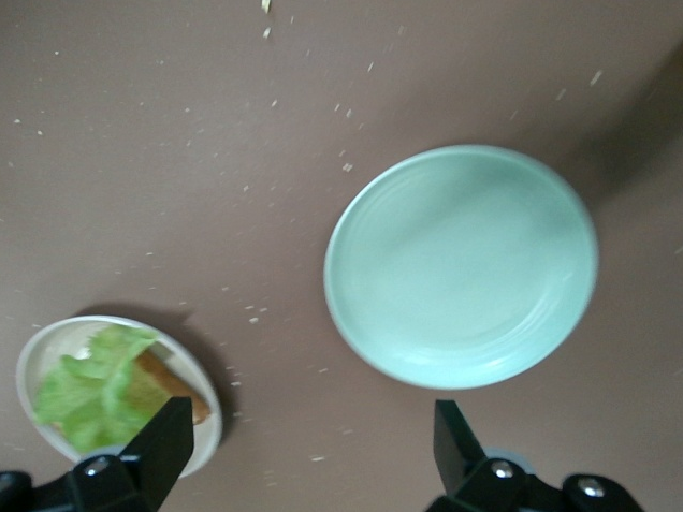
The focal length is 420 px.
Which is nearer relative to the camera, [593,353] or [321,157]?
[321,157]

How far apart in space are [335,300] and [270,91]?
0.17 meters

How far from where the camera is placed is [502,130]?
299mm

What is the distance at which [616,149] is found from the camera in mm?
295

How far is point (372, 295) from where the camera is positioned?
345 millimetres

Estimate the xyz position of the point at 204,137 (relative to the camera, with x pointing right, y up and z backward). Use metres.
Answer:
(-0.106, 0.092, -0.323)

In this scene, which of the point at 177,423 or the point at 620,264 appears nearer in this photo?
the point at 177,423

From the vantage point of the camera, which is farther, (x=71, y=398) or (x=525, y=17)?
(x=71, y=398)

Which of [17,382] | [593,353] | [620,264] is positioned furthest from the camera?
[17,382]

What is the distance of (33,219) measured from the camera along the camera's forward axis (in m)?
0.36

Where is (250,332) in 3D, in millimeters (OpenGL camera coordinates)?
(-83, -70, -383)

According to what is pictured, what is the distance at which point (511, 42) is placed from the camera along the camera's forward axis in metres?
0.28

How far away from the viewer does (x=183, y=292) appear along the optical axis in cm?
37.5

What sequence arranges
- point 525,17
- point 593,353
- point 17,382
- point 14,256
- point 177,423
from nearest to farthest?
1. point 177,423
2. point 525,17
3. point 593,353
4. point 14,256
5. point 17,382

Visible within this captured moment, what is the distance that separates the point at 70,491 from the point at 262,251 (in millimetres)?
261

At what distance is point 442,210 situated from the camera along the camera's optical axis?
0.32m

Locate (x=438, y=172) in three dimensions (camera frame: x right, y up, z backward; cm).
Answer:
(7.0, 6.1, -30.0)

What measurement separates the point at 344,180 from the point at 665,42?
231mm

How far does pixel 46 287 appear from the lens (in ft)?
1.28

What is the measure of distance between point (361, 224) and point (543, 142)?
0.478ft

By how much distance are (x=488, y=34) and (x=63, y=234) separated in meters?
0.38

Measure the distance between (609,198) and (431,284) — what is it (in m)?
0.15

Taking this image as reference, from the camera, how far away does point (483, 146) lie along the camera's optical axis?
30.4 cm
